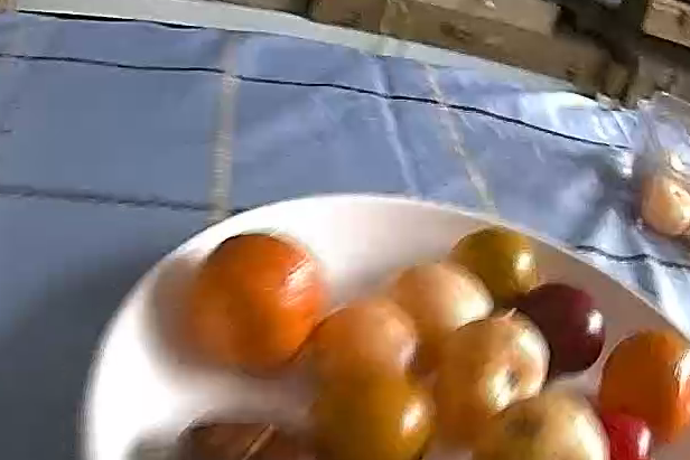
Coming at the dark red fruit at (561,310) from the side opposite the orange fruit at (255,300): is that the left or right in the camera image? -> right
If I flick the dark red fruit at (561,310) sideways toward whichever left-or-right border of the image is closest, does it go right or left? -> right
